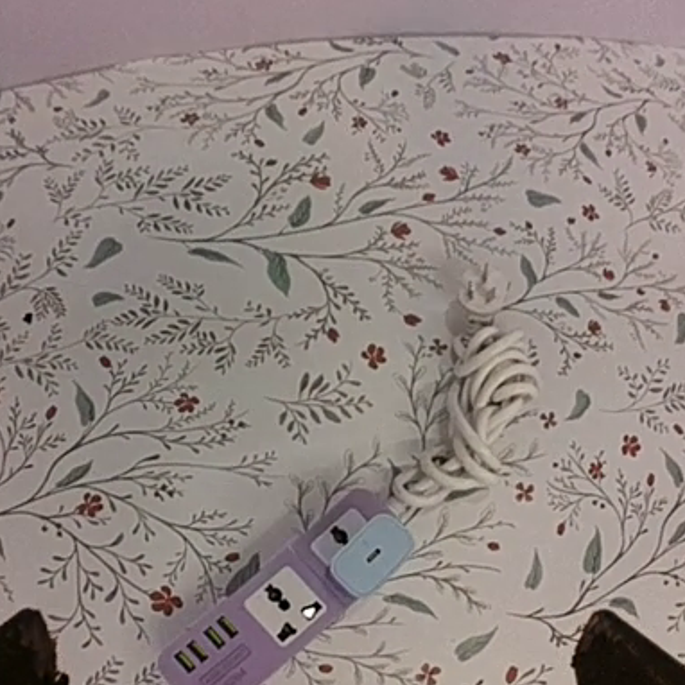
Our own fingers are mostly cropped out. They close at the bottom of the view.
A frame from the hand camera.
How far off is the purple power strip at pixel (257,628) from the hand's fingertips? 24.1 cm
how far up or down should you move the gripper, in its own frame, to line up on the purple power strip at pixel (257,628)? 18.4 cm down
